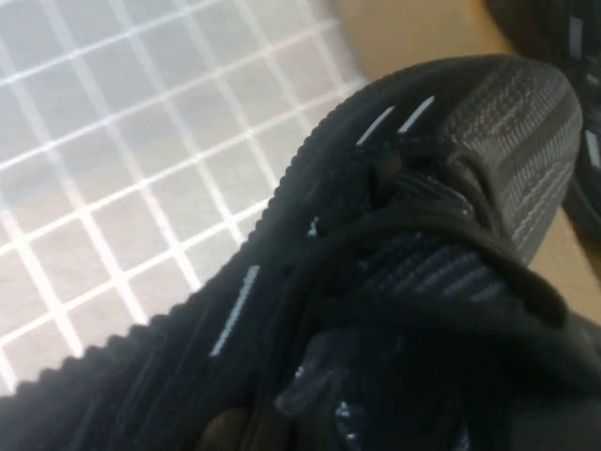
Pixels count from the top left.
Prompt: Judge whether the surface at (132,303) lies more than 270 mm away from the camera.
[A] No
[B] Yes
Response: B

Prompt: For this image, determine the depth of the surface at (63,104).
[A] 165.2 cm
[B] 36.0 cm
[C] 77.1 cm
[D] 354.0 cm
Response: B

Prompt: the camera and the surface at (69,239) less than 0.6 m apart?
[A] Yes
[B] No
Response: A

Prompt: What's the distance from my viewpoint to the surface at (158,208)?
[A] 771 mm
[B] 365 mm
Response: B

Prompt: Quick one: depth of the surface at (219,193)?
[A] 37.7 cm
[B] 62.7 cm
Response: A

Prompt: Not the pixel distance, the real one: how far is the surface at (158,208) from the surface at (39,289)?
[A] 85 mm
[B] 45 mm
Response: A

